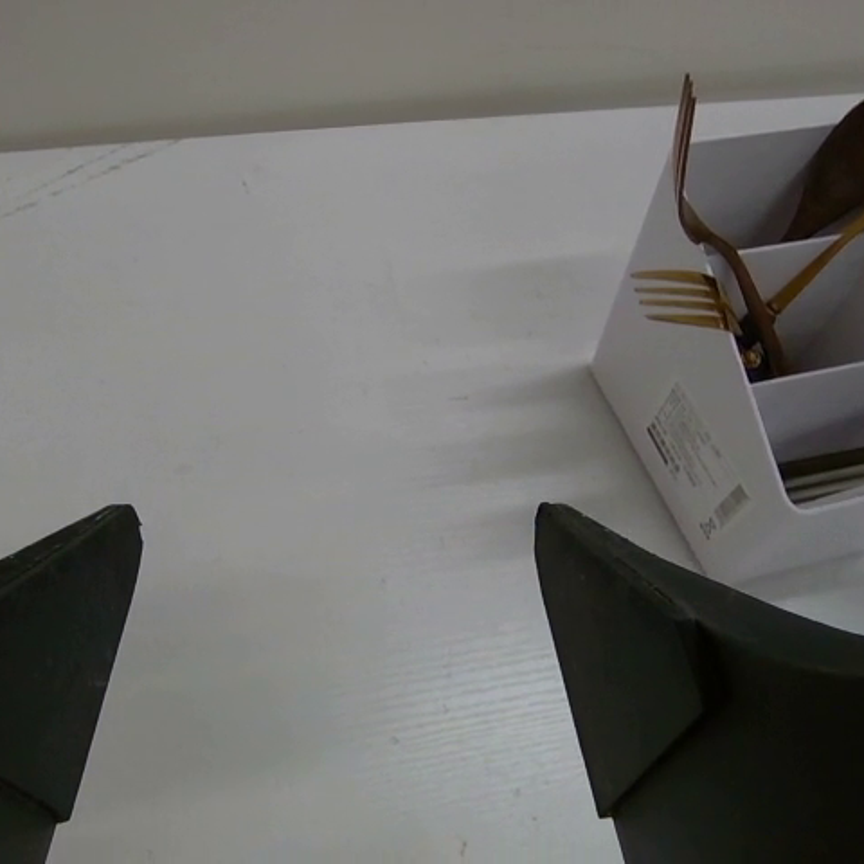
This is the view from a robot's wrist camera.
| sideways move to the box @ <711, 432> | 0.155 m to the right |
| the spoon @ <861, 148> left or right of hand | right |
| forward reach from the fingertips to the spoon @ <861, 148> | 0.198 m |
